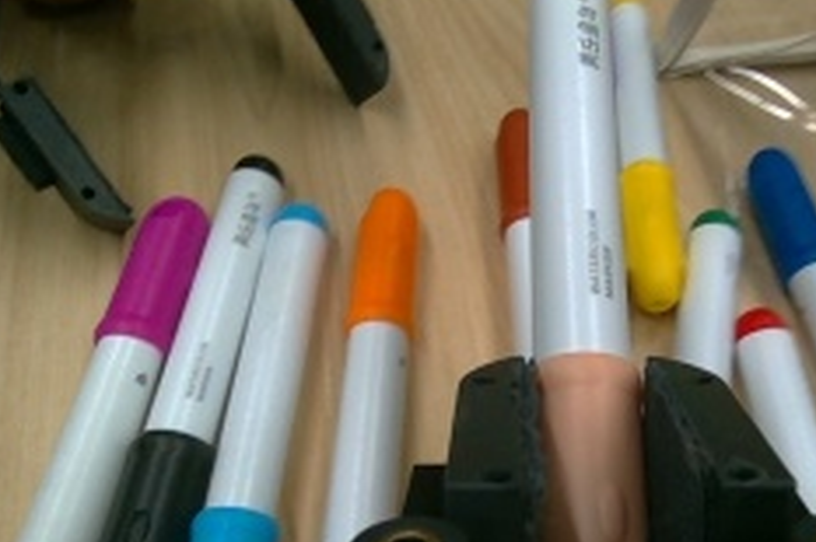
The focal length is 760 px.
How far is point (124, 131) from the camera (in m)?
0.229
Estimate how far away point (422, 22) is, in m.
0.270
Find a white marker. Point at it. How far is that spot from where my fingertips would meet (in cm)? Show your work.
Where the fingertips would meet: at (584, 425), depth ≈ 11.2 cm
White marker: at (372, 393), depth ≈ 17.4 cm
Forward = object depth − fingertip depth = 17.4 − 11.2 = 6.2 cm
Right of the fingertips ≈ -4.3 cm
Down from the fingertips ≈ -0.3 cm
Total distance = √(forward² + right² + down²) = √(6.2² + (-4.3)² + (-0.3)²) = 7.6 cm
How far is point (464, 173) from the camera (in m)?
0.232
